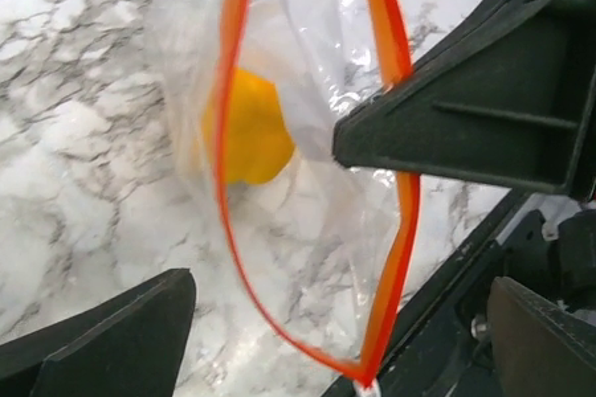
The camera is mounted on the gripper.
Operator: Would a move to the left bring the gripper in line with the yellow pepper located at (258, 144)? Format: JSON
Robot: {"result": true}
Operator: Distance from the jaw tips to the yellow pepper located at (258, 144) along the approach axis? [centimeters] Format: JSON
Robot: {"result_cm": 18.1}
